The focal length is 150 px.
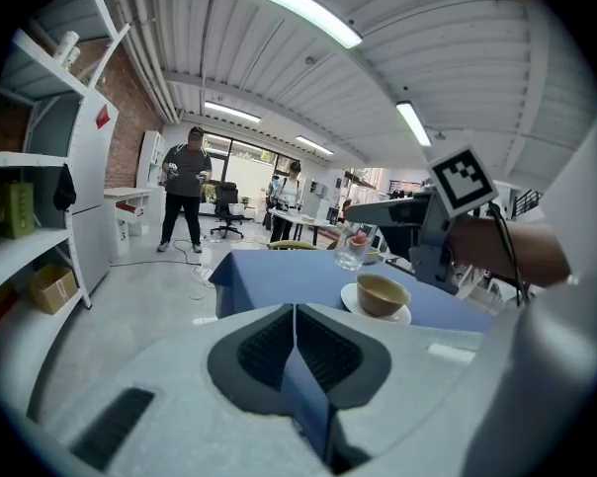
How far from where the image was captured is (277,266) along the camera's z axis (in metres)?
0.39

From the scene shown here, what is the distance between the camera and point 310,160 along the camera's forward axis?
16.516 feet

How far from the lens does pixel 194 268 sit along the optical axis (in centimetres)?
153.1

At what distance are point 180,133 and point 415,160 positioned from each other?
21.127 ft

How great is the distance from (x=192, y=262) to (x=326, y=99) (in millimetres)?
3360

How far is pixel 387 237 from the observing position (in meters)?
0.22

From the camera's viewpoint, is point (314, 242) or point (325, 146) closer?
point (314, 242)

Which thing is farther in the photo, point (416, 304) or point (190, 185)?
point (190, 185)

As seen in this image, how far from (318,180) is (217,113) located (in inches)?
157.42

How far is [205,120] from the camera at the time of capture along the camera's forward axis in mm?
3022

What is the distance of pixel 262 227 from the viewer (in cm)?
413.4

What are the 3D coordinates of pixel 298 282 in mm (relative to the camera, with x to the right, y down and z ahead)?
(-1, 99, 324)

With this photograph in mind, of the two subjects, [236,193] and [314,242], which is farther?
[236,193]

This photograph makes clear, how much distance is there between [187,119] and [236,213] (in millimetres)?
3256

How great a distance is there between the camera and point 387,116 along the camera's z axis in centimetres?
197.8

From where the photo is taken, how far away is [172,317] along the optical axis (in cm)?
85.8

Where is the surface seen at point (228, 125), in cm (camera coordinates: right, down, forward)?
(-200.9, -326.4, 342.1)

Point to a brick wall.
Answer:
(125,110)
